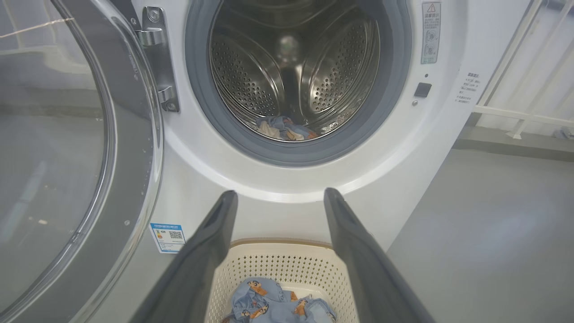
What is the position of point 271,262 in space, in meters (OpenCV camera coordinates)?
(-0.032, 0.232, 0.482)

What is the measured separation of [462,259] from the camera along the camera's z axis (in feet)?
2.05

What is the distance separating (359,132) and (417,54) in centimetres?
14.0

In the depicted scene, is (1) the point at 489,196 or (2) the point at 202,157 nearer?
(2) the point at 202,157

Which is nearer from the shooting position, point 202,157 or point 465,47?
point 465,47

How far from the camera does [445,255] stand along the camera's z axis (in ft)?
2.08

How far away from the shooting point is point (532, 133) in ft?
4.37

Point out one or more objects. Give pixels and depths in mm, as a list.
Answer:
- basket (278,269): 493 mm

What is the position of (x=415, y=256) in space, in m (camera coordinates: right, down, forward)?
(0.365, 0.283, 0.619)

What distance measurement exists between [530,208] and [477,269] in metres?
0.55

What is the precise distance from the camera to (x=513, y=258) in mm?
645

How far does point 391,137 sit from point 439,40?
0.16 meters

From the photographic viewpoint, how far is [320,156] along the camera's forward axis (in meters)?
0.41

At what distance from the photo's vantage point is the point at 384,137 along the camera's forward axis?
0.39 meters

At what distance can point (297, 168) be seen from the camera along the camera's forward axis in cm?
42.0

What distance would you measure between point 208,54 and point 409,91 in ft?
1.00

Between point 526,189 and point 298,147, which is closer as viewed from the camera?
point 298,147

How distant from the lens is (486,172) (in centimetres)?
107.0
